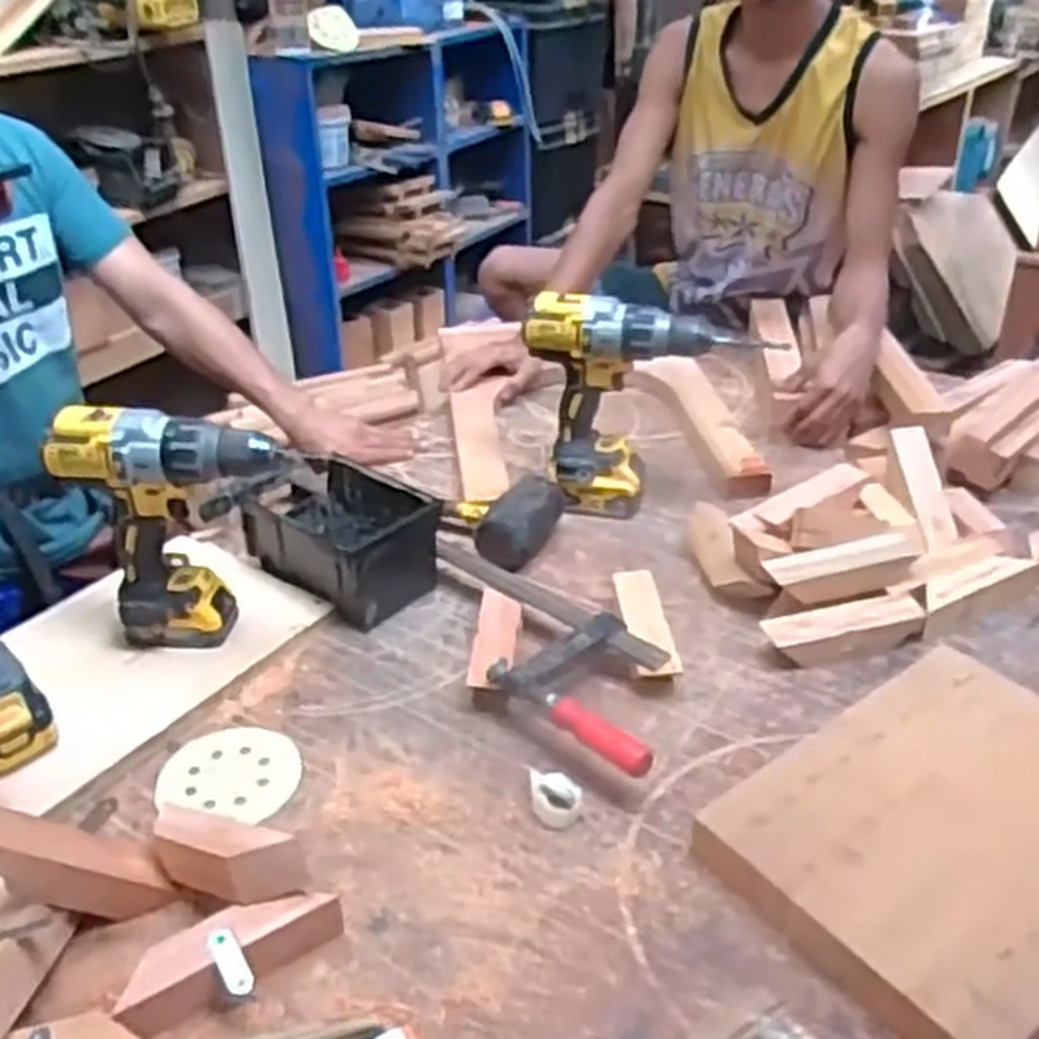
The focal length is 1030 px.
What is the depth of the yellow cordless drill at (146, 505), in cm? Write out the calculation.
Opposite edges: (42, 458), (297, 459)
Physical size ≈ 24.5 cm
Apparent size = √((297 - 42)² + (459 - 458)²) = 255 px
Depth = focal length · physical size / apparent size = 1030 · 24.5 / 255 = 99.0 cm
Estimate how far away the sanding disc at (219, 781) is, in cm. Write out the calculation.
Opposite edges: (157, 775), (303, 775)
Physical size ≈ 12.7 cm
Apparent size = 303 - 157 = 146 px
Depth = focal length · physical size / apparent size = 1030 · 12.7 / 146 = 89.6 cm
